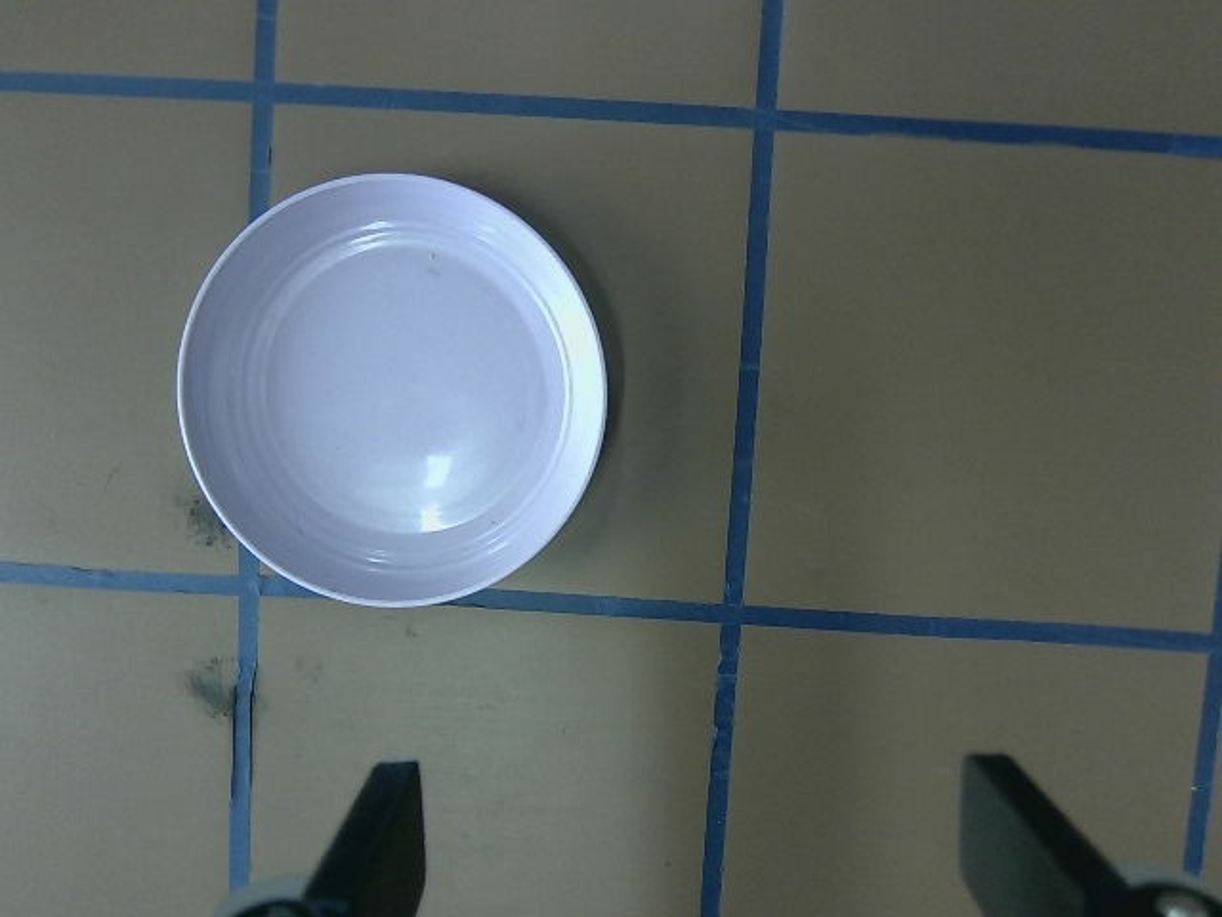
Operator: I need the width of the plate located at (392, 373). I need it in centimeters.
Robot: I'd estimate 20.1 centimeters.
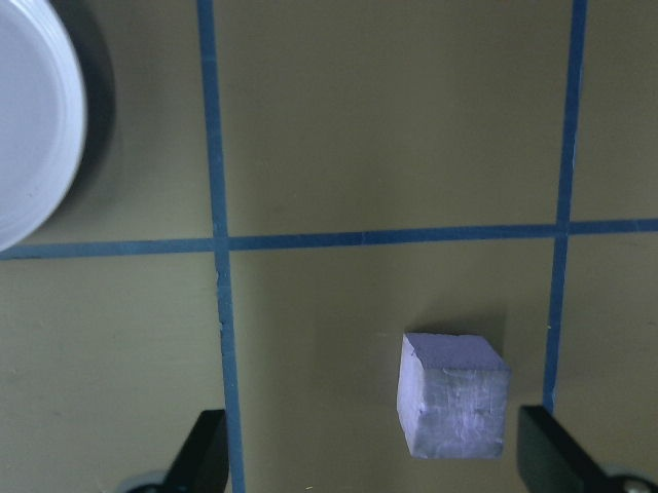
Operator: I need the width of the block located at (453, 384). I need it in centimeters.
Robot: I'd estimate 7.6 centimeters.
